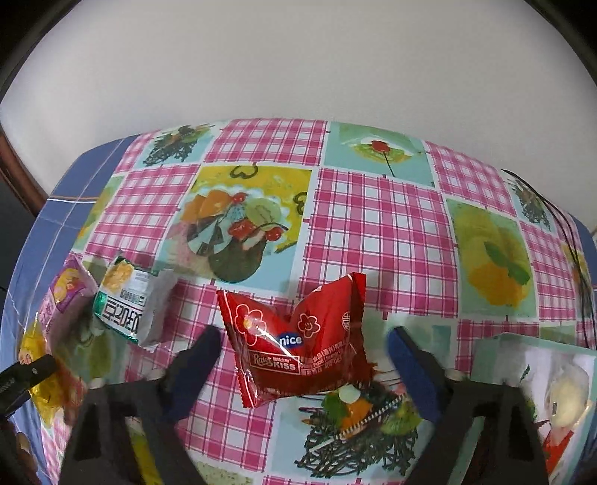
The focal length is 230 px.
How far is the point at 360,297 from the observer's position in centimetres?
11.7

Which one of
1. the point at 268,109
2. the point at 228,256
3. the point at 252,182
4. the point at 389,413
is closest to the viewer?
the point at 389,413

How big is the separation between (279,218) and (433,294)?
13.1 cm

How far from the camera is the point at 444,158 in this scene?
0.21 metres

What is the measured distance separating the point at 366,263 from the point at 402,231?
44 millimetres

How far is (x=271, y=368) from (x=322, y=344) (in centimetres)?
2.6

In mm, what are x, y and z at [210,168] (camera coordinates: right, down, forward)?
(-94, -96, 206)

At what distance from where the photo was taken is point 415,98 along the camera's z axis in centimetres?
19.3

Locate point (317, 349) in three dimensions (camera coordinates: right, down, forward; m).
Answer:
(0.007, 0.039, 0.098)

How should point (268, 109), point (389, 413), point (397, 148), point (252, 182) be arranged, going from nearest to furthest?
point (389, 413) < point (252, 182) < point (397, 148) < point (268, 109)

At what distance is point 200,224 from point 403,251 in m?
0.16

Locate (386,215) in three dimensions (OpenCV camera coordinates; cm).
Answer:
(6.9, -3.9, 17.8)

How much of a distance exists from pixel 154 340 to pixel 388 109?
322 mm

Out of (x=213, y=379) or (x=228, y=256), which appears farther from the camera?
(x=228, y=256)

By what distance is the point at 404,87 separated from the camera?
0.19 m

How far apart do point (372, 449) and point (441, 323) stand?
0.10 metres

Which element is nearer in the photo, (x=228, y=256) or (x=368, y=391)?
(x=368, y=391)

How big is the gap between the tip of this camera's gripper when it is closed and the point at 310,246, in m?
0.06

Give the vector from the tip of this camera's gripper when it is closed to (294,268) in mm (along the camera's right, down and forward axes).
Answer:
(-7, -33, 31)

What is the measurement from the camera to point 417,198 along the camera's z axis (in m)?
0.19

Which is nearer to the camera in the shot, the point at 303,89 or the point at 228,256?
the point at 228,256

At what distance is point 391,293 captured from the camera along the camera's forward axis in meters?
0.15

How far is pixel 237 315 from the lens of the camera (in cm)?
10.8

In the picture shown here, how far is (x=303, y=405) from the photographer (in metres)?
0.12

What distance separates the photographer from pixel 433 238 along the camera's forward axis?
0.550 ft

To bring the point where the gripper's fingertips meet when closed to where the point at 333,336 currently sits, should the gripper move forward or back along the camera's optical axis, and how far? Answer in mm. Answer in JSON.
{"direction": "back", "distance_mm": 27}

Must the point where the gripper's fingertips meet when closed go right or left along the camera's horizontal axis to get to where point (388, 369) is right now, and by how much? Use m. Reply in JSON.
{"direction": "right", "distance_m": 0.055}
